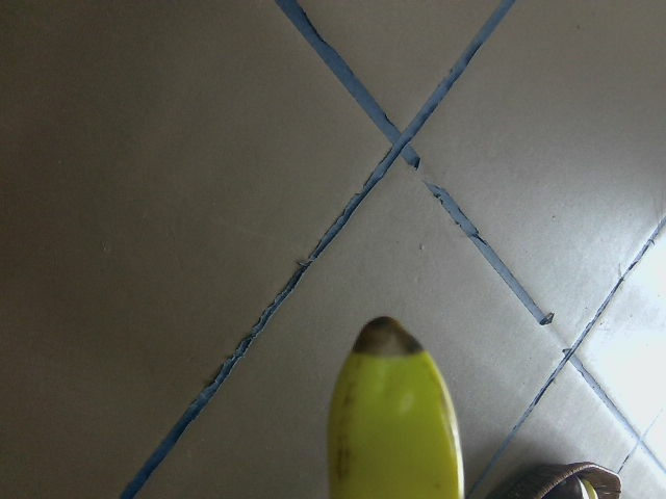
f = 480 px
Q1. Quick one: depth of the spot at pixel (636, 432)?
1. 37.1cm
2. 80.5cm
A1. 2.

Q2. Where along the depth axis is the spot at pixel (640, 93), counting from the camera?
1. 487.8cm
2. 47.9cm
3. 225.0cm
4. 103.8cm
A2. 2.

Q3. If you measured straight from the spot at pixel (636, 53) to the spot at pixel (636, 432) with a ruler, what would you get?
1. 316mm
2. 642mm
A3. 2.

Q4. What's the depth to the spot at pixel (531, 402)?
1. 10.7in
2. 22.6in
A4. 2.

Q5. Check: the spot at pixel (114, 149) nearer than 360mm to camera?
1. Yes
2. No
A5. 1.

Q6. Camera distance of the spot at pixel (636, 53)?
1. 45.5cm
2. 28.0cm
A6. 1.

